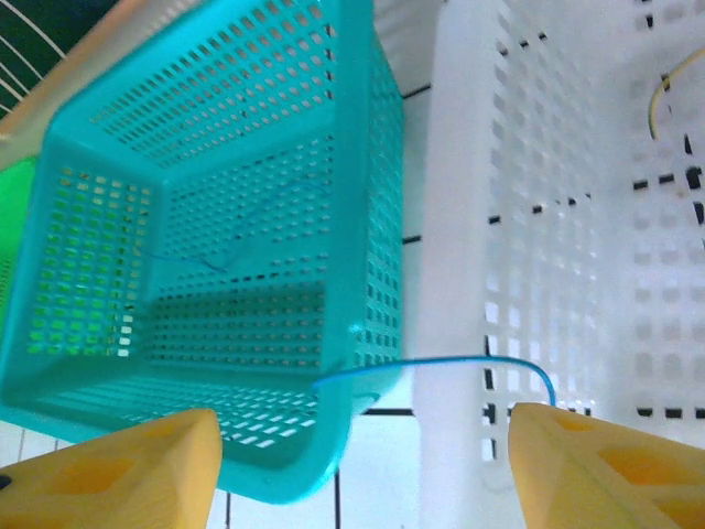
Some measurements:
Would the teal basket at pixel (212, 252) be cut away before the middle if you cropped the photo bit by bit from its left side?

yes

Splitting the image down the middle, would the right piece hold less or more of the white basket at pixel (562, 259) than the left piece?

more

